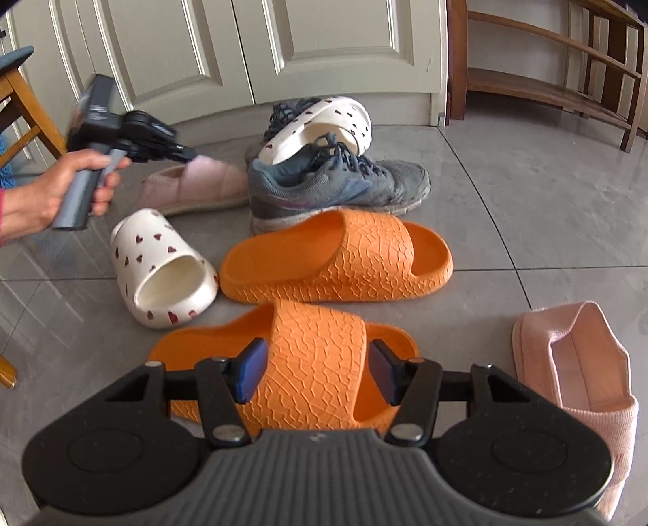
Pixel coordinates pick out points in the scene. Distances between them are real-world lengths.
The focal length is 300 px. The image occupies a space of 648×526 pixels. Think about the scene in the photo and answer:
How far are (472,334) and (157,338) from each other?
330mm

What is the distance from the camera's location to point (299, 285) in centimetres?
29.3

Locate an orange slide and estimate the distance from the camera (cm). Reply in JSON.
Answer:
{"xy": [320, 352], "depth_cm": 20.6}

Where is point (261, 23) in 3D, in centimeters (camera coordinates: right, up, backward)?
(-11.8, 48.4, -42.6)

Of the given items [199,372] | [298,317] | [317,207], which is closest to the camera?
[199,372]

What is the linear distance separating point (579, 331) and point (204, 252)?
442 millimetres

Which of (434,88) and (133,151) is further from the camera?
(434,88)

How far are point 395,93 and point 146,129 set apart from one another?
49.1cm

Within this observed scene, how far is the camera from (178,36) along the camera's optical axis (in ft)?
1.422

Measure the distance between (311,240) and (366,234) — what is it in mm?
61

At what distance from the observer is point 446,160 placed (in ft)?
1.553

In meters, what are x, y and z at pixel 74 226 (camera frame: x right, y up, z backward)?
(-0.285, 0.055, -0.258)

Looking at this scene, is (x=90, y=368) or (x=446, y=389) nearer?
(x=446, y=389)

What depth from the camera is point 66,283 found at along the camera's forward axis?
1.275 ft

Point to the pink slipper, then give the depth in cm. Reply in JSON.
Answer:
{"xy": [194, 185], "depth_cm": 44.1}

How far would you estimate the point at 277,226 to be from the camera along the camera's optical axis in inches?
14.08

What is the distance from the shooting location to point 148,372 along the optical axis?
0.077 metres

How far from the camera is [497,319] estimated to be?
263 millimetres

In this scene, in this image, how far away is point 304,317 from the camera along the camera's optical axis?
0.731 ft
